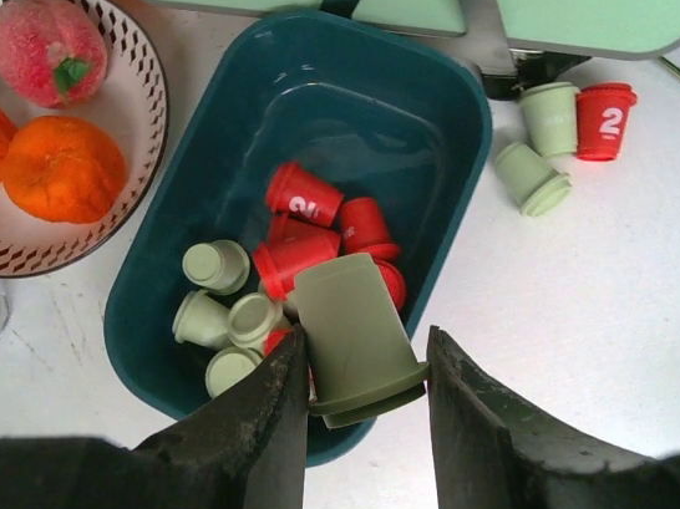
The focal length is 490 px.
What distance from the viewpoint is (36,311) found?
0.340 metres

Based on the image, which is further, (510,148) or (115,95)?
(115,95)

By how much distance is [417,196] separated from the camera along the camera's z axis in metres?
0.324

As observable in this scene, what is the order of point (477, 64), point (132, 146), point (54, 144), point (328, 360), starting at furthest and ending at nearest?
point (132, 146) → point (477, 64) → point (54, 144) → point (328, 360)

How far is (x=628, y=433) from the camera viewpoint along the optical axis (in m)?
0.293

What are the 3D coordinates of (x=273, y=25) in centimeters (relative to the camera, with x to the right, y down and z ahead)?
(-3.9, -13.3, 28.5)

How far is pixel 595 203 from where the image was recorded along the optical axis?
31.5 cm

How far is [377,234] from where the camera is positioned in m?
0.296

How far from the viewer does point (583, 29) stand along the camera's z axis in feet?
0.892

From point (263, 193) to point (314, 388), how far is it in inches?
8.32

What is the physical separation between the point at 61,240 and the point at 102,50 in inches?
5.14

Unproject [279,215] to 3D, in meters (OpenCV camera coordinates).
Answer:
(-0.038, -0.024, 0.308)

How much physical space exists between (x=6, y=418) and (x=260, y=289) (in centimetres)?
20.8

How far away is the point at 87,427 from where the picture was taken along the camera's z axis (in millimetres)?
325

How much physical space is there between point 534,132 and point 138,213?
0.884 ft

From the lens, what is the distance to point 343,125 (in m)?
0.334

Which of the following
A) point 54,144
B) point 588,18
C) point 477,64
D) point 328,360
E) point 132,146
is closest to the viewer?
point 328,360

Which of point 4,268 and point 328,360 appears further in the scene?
point 4,268

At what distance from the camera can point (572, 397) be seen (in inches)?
11.78

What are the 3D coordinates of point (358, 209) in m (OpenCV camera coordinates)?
(0.011, -0.027, 0.302)

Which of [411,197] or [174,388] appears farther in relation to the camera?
[411,197]

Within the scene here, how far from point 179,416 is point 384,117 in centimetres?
22.5

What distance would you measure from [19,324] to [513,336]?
1.112 ft
